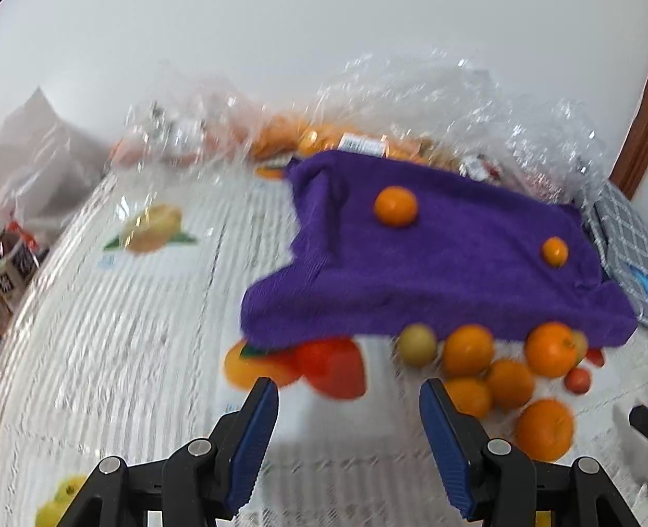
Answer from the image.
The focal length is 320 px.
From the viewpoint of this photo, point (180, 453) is 3 in away.
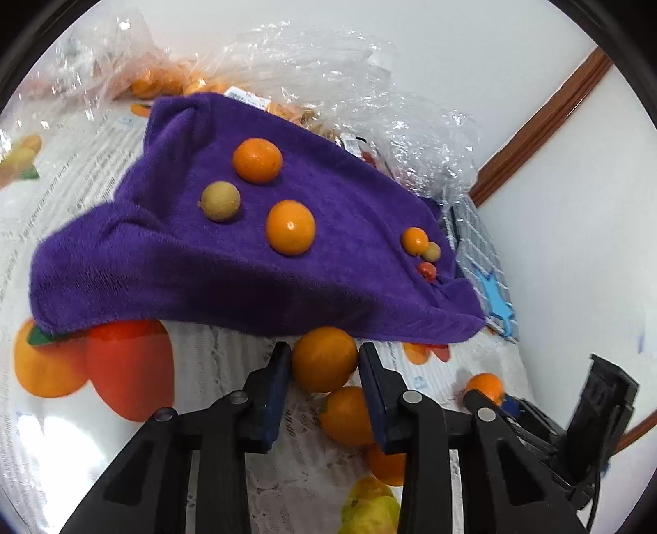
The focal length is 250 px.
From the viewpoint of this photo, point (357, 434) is 4 in away.
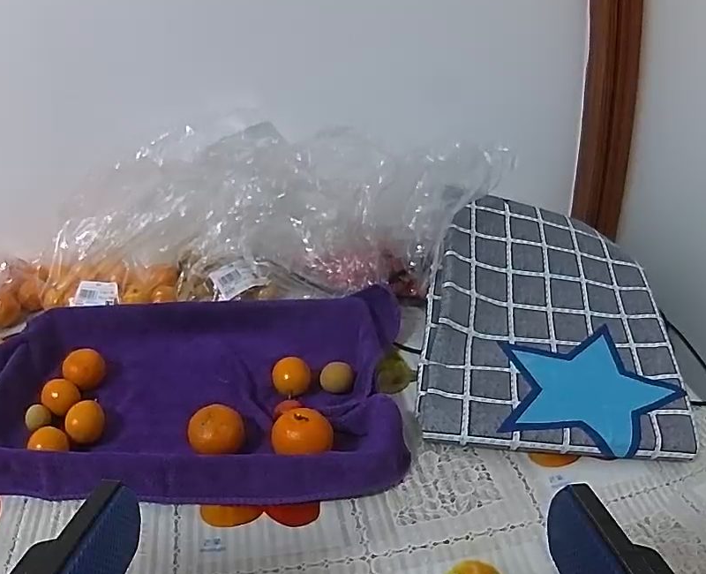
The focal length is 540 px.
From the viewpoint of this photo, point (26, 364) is 17 in away.
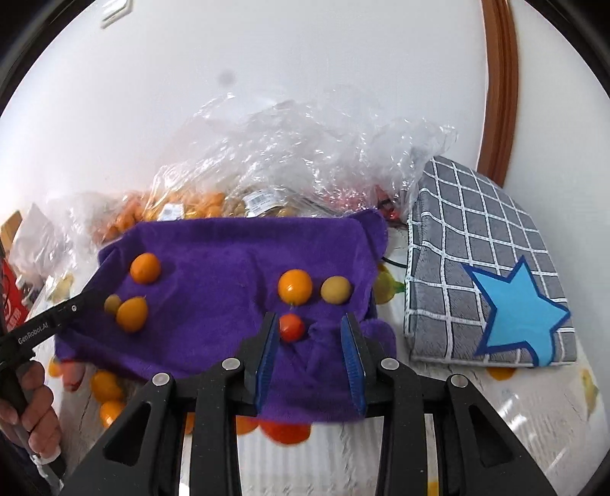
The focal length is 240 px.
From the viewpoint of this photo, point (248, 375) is 3 in away.
